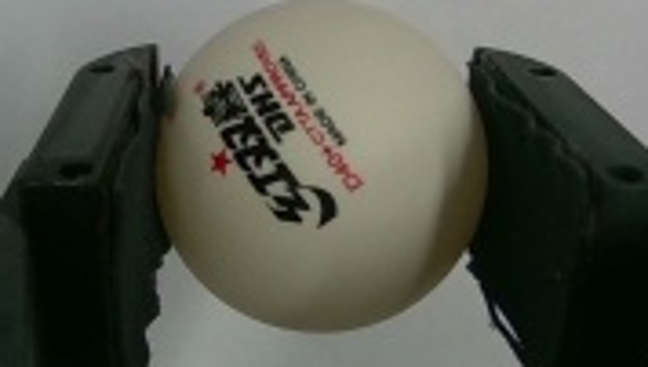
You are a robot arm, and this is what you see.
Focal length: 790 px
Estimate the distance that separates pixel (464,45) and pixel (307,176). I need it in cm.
roughly 10.8 cm
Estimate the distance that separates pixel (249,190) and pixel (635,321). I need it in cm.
roughly 3.8 cm
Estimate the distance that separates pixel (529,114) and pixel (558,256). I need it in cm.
roughly 1.6 cm
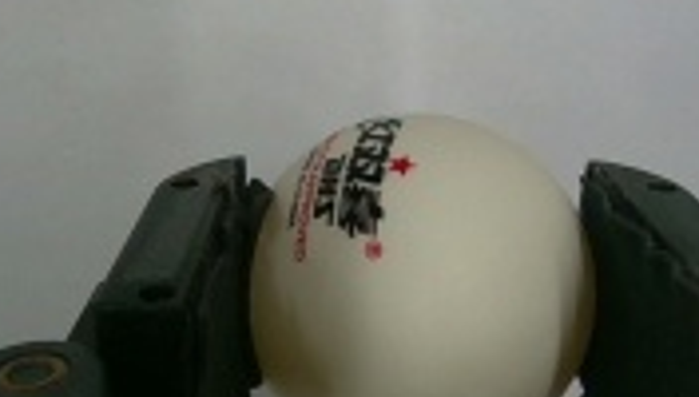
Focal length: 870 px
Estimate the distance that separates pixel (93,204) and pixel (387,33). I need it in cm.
roughly 7.0 cm
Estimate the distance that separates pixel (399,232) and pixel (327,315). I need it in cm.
roughly 0.9 cm
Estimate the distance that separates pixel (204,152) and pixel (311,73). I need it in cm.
roughly 2.8 cm
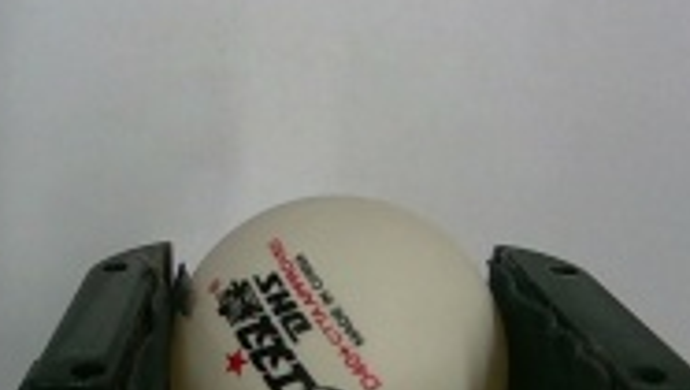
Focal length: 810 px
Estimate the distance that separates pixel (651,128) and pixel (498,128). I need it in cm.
roughly 4.0 cm
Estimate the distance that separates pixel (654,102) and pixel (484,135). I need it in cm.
roughly 4.5 cm
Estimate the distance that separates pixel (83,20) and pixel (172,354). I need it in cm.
roughly 13.2 cm
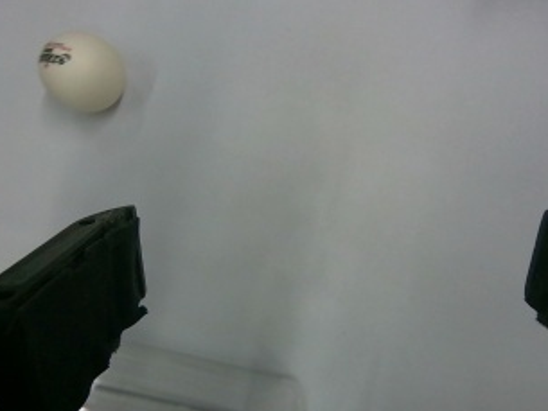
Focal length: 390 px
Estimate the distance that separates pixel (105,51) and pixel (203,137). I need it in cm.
roughly 6.5 cm
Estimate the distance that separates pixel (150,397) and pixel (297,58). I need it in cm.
roughly 20.6 cm
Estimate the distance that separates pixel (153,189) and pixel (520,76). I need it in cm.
roughly 22.9 cm
